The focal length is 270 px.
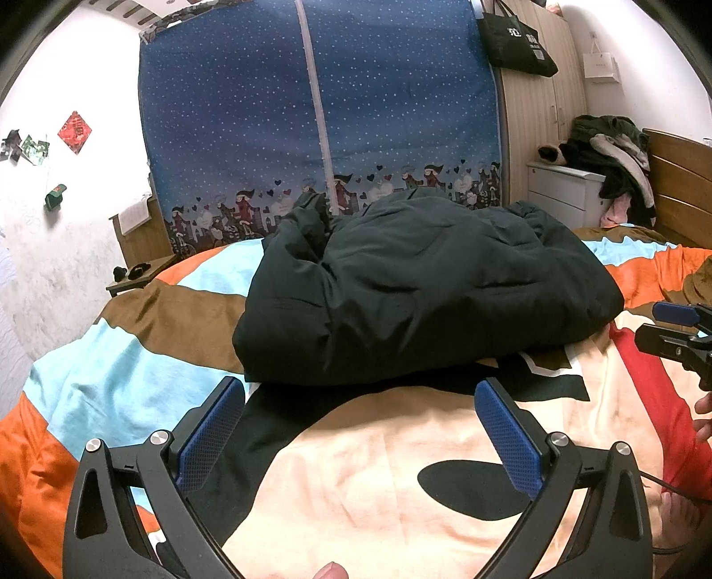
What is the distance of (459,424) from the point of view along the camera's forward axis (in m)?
0.248

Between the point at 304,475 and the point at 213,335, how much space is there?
9.39 inches

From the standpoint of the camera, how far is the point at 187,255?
3.514 ft

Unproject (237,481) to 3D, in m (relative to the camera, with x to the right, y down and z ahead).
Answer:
(-0.116, 0.172, 0.201)

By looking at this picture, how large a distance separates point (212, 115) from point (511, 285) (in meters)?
1.130

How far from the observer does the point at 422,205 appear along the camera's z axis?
338 millimetres

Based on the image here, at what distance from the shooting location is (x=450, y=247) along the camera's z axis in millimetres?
281

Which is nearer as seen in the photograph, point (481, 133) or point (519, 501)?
point (519, 501)

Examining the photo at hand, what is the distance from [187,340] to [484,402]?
0.387 metres

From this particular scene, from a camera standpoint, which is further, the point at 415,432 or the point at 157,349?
the point at 157,349

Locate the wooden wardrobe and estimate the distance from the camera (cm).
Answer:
(541,120), 93.8 cm

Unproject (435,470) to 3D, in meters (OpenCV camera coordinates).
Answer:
(0.069, 0.155, 0.209)

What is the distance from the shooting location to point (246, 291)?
0.426 metres

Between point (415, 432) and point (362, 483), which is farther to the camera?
point (415, 432)

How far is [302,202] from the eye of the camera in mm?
393

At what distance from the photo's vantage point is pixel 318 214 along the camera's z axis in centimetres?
37.8

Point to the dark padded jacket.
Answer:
(413,284)

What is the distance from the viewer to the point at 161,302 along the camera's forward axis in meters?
0.400

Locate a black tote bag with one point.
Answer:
[516,43]

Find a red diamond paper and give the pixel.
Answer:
(74, 132)

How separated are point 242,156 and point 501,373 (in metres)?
1.046
